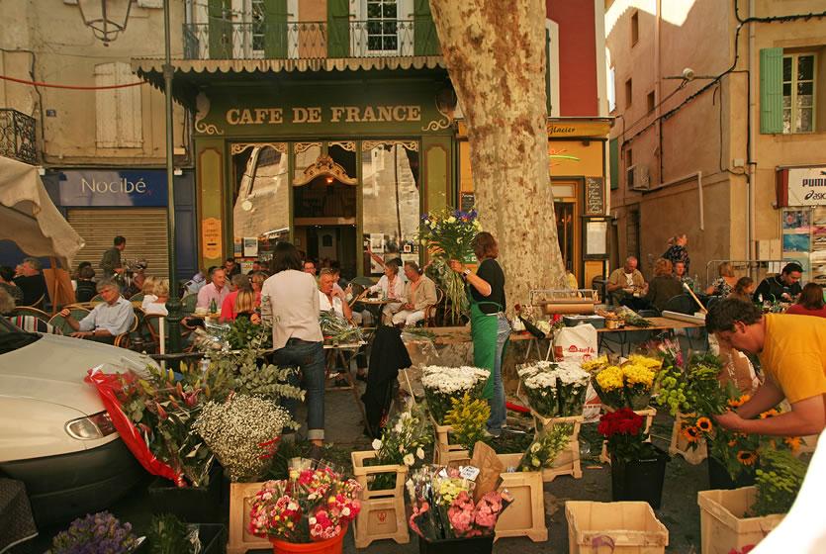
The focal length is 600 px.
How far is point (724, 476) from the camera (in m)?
4.047
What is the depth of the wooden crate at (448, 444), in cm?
458.6
